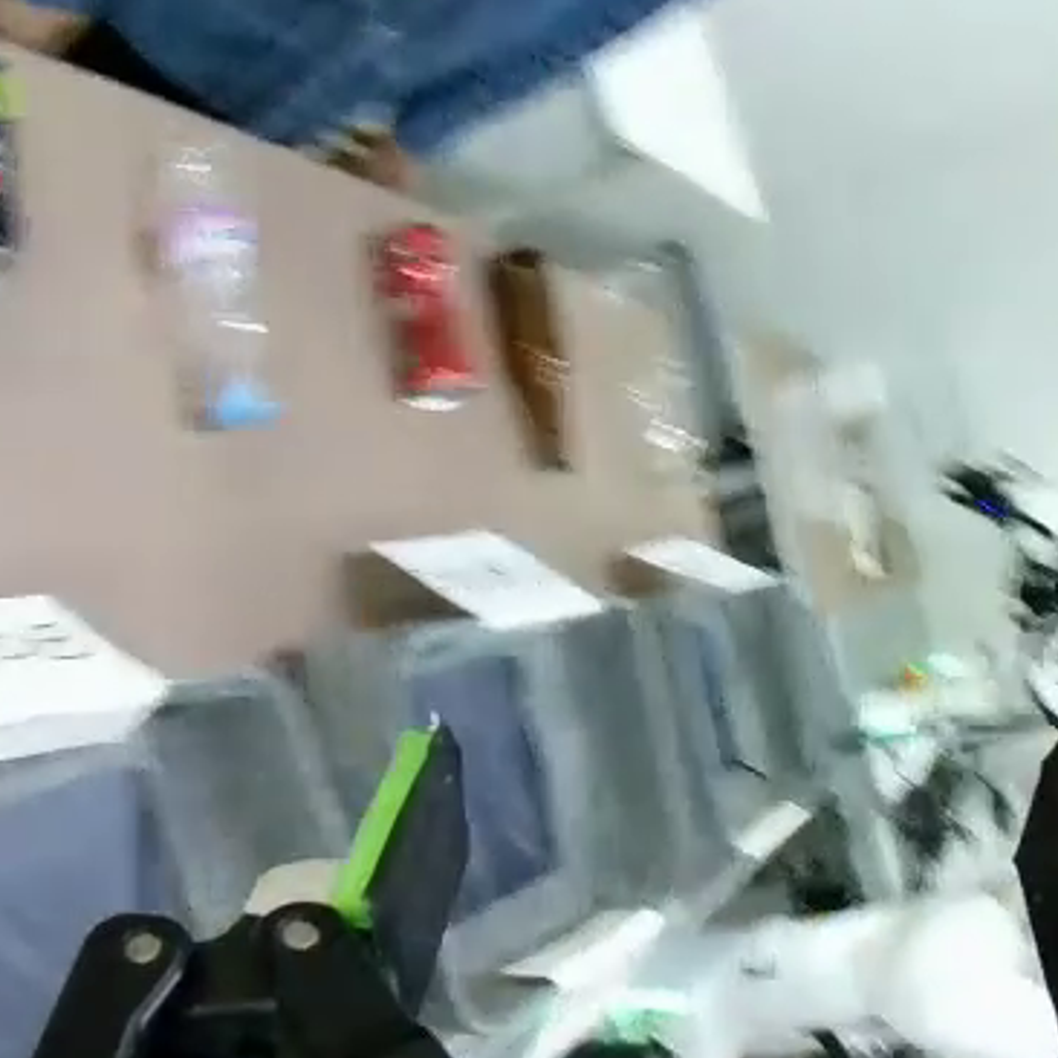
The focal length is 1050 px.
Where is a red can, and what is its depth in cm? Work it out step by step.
Location: (420, 293)
Opposite edges: (389, 326), (460, 311)
Apparent span = sqrt((460 - 389)^2 + (326 - 311)^2) = 73 px
Real span ≈ 5.3 cm
Distance = focal length * real span / apparent span = 1050 * 5.3 / 73 = 76.2 cm
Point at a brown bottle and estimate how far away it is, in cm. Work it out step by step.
Location: (515, 276)
Opposite edges: (514, 253), (553, 466)
Apparent span = sqrt((553 - 514)^2 + (466 - 253)^2) = 217 px
Real span ≈ 19.6 cm
Distance = focal length * real span / apparent span = 1050 * 19.6 / 217 = 94.8 cm
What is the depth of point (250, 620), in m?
0.555
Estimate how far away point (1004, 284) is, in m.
3.596
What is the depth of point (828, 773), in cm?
105.5
